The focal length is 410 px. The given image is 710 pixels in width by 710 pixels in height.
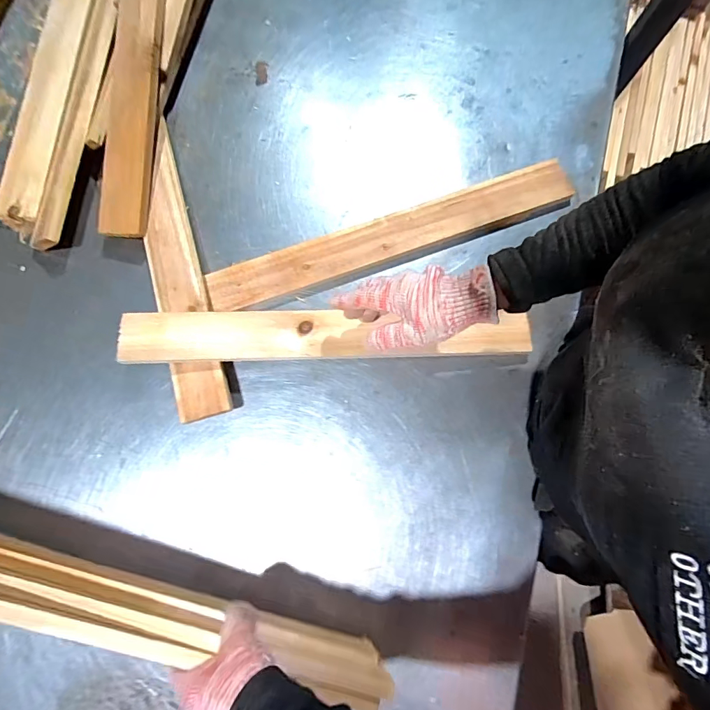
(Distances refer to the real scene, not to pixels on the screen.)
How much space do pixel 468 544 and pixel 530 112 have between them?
0.598 m

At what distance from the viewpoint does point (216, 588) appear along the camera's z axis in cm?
46.2

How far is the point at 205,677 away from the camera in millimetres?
343

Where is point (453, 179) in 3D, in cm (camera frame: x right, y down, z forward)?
(13.7, -24.4, 56.9)

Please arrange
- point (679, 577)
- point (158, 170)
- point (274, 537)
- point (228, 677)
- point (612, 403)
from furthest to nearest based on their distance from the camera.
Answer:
1. point (158, 170)
2. point (274, 537)
3. point (228, 677)
4. point (612, 403)
5. point (679, 577)

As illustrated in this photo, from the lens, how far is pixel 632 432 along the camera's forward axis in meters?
0.192

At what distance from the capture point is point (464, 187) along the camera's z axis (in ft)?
1.840

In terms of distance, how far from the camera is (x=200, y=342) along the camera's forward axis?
47.7cm

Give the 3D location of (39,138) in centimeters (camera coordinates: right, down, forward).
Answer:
(-45.6, -31.3, 59.3)

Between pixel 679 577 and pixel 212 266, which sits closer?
pixel 679 577

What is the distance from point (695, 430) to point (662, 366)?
0.106 feet

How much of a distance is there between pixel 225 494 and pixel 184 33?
641 millimetres

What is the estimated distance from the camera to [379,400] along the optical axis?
1.701 ft

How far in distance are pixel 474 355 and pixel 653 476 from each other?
1.132 feet

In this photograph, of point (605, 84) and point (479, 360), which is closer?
point (479, 360)

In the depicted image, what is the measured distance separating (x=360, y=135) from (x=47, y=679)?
770 millimetres

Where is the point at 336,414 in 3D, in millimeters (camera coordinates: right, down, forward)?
(-23, 75, 518)

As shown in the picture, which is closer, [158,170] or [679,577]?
[679,577]

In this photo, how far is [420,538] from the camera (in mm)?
485

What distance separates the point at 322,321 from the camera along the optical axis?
1.644 feet

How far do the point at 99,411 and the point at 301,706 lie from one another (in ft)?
1.280

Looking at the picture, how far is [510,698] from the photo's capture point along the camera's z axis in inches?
18.23

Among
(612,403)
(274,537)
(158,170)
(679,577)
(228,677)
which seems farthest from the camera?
(158,170)
